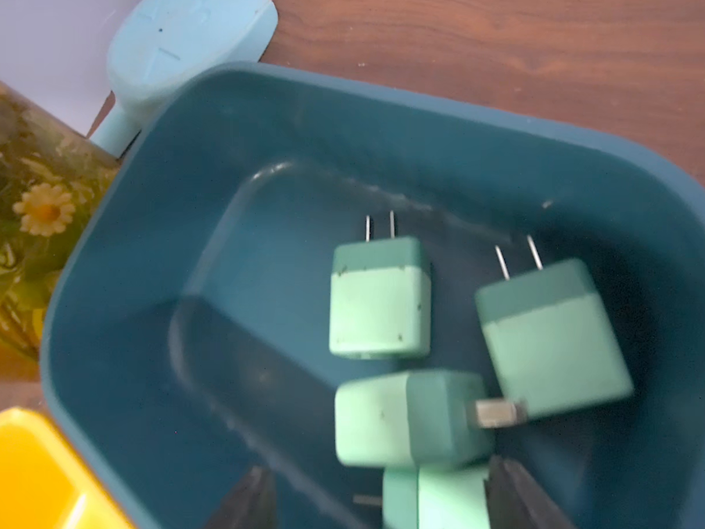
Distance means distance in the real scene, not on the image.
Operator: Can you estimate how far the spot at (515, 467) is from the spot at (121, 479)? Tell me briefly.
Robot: Just about 139mm.
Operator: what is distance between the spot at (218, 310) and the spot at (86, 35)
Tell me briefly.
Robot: My estimate is 304mm.
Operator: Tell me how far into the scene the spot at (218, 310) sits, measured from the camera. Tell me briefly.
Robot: Around 240mm.
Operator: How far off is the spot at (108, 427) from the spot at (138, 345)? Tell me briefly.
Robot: Approximately 56mm.
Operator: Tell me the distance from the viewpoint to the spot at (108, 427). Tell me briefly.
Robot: I'd say 172mm.
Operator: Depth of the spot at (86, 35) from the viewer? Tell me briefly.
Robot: Close to 368mm.
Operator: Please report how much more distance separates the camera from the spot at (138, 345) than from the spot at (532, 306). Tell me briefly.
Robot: 75mm.
